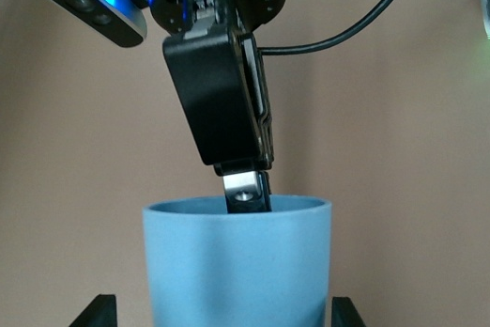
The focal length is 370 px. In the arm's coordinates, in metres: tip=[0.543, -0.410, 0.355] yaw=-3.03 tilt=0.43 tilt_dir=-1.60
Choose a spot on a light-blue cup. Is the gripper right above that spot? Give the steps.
Light-blue cup: at (238, 279)
Going straight down, the gripper lands at: (226, 303)
Offset right in the picture ≈ 0.005 m
Offset up in the picture ≈ 0.009 m
Picture right, in the arm's axes = (cos(yaw), sin(yaw)) = (cos(-3.03), sin(-3.03)) = (-0.994, -0.111)
Picture up, in the arm's axes = (-sin(yaw), cos(yaw)) = (0.111, -0.994)
Move = offset right · picture right + offset up · picture up = 0.005 · (-0.994, -0.111) + 0.009 · (0.111, -0.994) = (-0.004, -0.010) m
Goal = tip + move = (0.543, -0.410) + (-0.004, -0.010) = (0.539, -0.420) m
Distance to move = √((-0.004)² + (-0.010)²) = 0.011 m
Lined up (within 0.02 m)? 0.011 < 0.02, so yes
